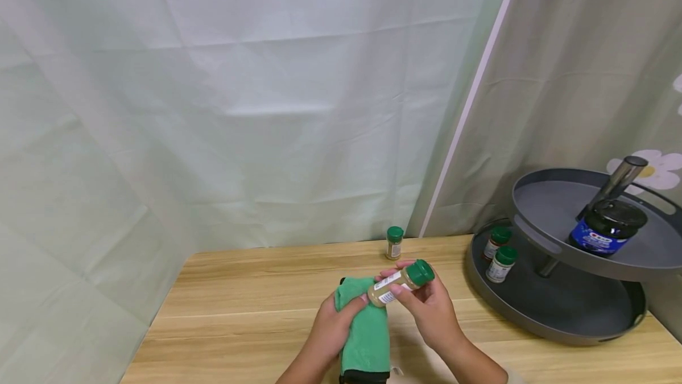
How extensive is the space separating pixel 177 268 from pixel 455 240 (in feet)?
2.31

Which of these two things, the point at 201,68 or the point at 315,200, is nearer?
the point at 201,68

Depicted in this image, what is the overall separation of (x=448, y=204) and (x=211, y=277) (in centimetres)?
59.7

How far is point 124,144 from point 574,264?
786 mm

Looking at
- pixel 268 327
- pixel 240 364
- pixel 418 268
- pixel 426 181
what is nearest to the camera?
pixel 418 268

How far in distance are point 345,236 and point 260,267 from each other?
0.23 meters

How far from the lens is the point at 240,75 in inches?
16.08

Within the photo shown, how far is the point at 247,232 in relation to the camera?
0.67 metres

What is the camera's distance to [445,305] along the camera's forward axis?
0.37m

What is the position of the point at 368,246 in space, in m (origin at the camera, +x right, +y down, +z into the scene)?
(0.073, 0.157, 0.696)

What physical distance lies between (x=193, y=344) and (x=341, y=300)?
0.34m

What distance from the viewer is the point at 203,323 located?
1.814ft

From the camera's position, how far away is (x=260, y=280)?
0.64 metres

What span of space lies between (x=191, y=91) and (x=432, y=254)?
2.037 feet

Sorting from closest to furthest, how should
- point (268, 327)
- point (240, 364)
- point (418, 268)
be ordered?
1. point (418, 268)
2. point (240, 364)
3. point (268, 327)

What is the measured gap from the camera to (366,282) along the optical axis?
1.396 ft

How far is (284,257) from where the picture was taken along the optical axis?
689 mm

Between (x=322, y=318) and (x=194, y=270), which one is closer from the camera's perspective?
(x=322, y=318)

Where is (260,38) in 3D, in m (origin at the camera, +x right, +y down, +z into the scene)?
(-0.112, -0.236, 0.379)

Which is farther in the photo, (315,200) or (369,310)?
(315,200)

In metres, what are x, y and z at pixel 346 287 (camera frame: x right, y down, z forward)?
(0.009, 0.161, 0.408)

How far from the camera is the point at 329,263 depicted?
2.174 ft

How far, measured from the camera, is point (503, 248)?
1.734 ft
